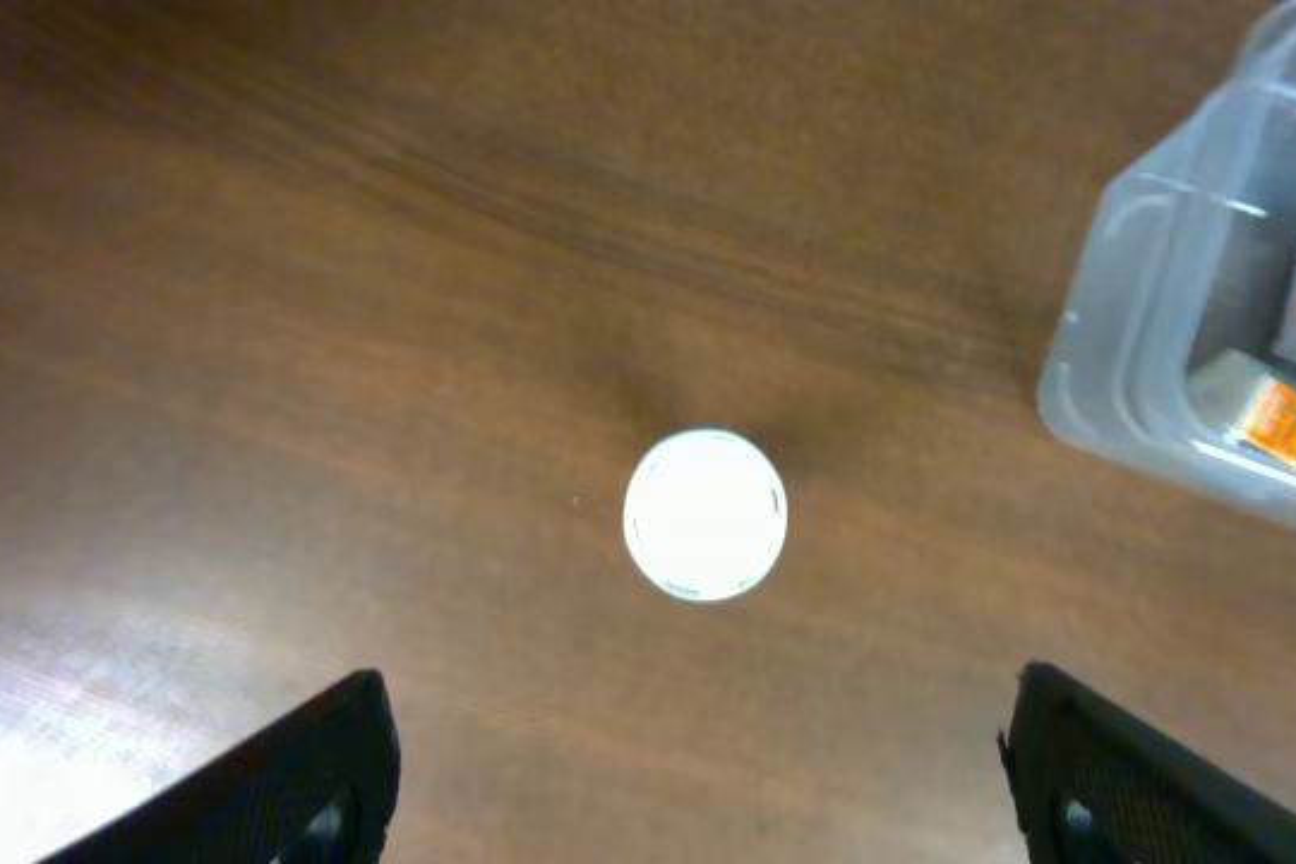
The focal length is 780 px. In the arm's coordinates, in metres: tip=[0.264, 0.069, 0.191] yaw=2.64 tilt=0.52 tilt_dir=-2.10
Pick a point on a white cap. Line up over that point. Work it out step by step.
White cap: pixel (704, 505)
Where the gripper would land: (698, 617)
Error right in the image ≈ 0.001 m
Error up in the image ≈ 0.023 m
Image right, in the arm's axes = (cos(yaw), sin(yaw)) = (cos(2.64), sin(2.64)) = (-0.877, 0.481)
Image up, in the arm's axes = (-sin(yaw), cos(yaw)) = (-0.481, -0.877)
Move = error right · image right + error up · image up = 0.001 · (-0.877, 0.481) + 0.023 · (-0.481, -0.877) = (-0.012, -0.020) m
Goal = tip + move = (0.264, 0.069) + (-0.012, -0.020) = (0.252, 0.049) m
Distance to move = √((-0.012)² + (-0.020)²) = 0.023 m
Already lined up (within 0.02 m)? 0.023 ≥ 0.02, so no
